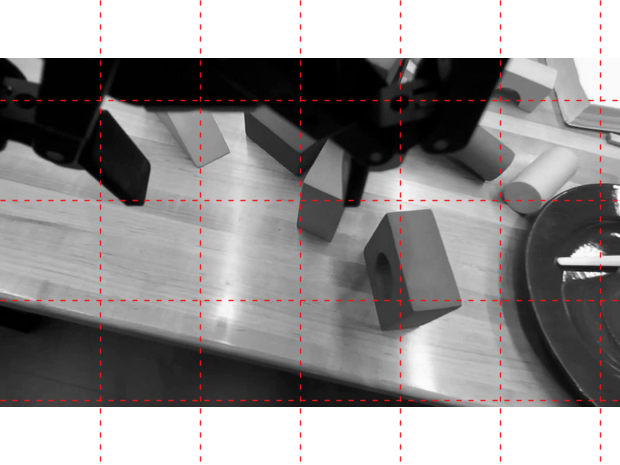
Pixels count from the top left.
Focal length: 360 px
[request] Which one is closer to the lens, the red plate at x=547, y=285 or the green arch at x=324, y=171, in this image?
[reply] the green arch
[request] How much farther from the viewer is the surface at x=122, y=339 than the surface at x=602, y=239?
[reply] approximately 85.6 cm
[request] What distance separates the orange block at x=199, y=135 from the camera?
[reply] approximately 34.2 cm
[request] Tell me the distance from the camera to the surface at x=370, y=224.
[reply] approximately 34.4 cm
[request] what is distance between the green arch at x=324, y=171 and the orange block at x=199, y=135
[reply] approximately 14.4 cm
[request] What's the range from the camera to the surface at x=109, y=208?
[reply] approximately 32.0 cm
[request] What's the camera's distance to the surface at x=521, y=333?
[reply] approximately 31.4 cm
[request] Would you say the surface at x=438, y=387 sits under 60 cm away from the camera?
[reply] yes
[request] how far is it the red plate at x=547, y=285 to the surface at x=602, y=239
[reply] approximately 10.0 cm
